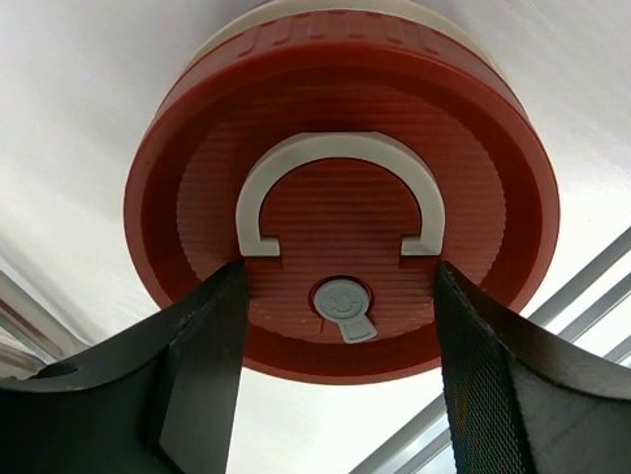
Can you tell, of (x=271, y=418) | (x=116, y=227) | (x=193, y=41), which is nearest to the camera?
(x=193, y=41)

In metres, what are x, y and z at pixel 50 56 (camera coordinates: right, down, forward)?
(-0.093, -0.063, 0.177)

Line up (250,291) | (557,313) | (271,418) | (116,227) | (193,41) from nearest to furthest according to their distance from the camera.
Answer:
1. (250,291)
2. (193,41)
3. (116,227)
4. (557,313)
5. (271,418)

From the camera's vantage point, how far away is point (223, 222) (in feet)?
0.452

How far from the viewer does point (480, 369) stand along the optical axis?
95mm

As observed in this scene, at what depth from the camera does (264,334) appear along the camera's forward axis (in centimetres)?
16.1

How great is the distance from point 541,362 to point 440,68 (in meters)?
0.062

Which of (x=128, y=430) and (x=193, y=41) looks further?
(x=193, y=41)

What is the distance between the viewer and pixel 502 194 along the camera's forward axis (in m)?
0.129

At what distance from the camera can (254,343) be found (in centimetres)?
16.1

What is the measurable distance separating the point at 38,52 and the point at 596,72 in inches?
7.77

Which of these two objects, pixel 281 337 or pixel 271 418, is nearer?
pixel 281 337

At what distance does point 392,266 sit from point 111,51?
123 mm

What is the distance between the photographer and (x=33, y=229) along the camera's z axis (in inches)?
8.53

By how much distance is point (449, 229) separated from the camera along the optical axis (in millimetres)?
135

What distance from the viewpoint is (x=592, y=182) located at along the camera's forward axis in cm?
19.8

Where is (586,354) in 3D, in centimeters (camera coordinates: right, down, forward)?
(4.4, 1.9, 8.1)

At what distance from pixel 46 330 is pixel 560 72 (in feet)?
0.784

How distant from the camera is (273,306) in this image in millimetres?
151

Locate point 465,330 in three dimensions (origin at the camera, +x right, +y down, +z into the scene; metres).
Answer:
(0.032, 0.020, 0.107)

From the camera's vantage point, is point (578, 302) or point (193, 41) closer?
point (193, 41)

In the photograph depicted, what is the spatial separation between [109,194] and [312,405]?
0.149 m

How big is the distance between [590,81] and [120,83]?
0.555ft
